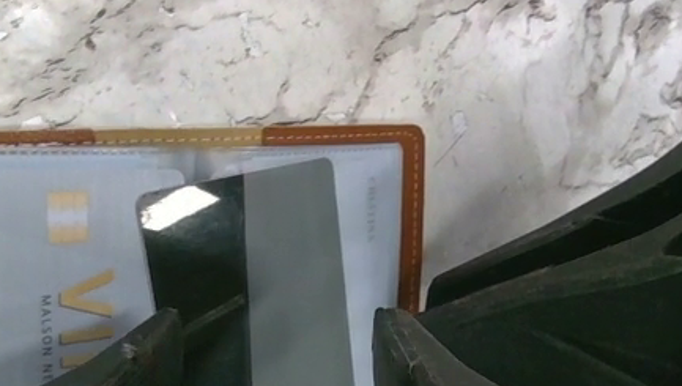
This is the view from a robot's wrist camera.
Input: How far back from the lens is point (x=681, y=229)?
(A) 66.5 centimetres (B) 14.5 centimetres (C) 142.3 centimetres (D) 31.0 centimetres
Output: B
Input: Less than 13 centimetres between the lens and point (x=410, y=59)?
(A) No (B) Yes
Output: A
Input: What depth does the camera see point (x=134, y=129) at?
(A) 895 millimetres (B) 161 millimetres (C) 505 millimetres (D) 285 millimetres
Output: B
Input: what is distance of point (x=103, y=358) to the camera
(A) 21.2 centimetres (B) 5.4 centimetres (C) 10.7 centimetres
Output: C
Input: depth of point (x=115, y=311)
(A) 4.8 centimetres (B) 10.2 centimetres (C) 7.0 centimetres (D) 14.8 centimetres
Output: D
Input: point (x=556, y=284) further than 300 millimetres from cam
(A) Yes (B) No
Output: B
